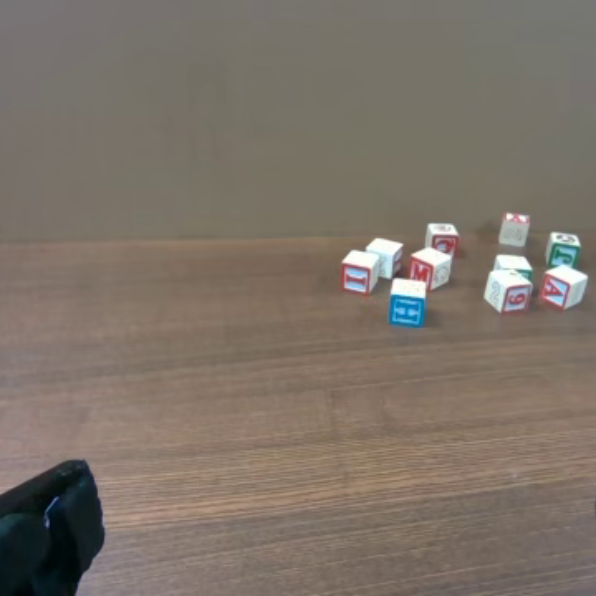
If a text caption were centered exactly between the red-printed cube seen at (x=505, y=293) and the blue-printed cube seen at (x=408, y=305), on which side of the caption would the blue-printed cube seen at (x=408, y=305) be: right or left?
[a] right
[b] left
[b]
Which direction, right or left, would the blue-printed cube seen at (x=408, y=305) need to go to end up on the other side of the mostly plain white cube seen at (x=565, y=287) as seen by the camera?
[a] right
[b] left
[a]
Would a small pan to the right move the red-printed cube seen at (x=505, y=293) closer to the edge of the picture?
[a] yes
[b] no
[b]
With the camera turning rightward, would whatever is at the centre of the current view leave the shot later or earlier than the mostly plain white cube seen at (x=565, y=287)?
[a] later
[b] earlier
[b]
